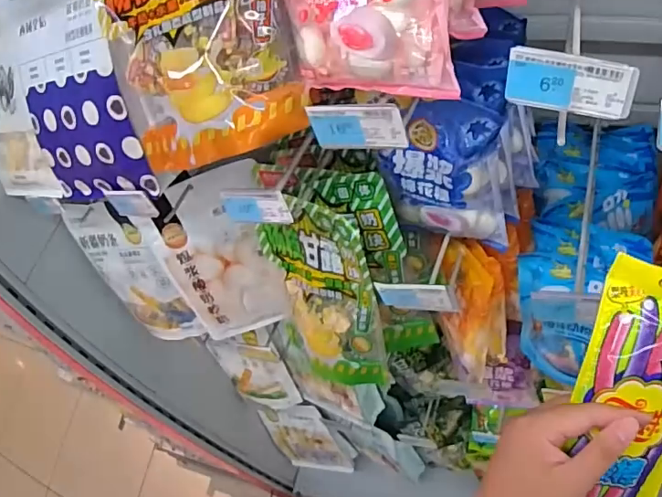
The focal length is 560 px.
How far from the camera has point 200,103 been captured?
49.1 cm

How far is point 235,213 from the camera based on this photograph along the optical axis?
58.4 cm

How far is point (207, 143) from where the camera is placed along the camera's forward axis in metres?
0.510

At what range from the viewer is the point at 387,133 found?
0.423 meters

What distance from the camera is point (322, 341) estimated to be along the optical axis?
0.714m

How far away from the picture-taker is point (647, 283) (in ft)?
1.043

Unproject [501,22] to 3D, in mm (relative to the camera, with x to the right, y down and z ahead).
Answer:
(186, -268, 603)

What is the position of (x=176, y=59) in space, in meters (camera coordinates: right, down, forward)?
(-0.149, -0.163, 0.474)

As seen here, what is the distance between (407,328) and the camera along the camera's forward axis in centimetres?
70.9

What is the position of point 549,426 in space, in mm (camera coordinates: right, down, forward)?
(135, 115, 327)

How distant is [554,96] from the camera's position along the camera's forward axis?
0.336 metres

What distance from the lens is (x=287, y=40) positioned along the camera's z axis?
1.551 ft
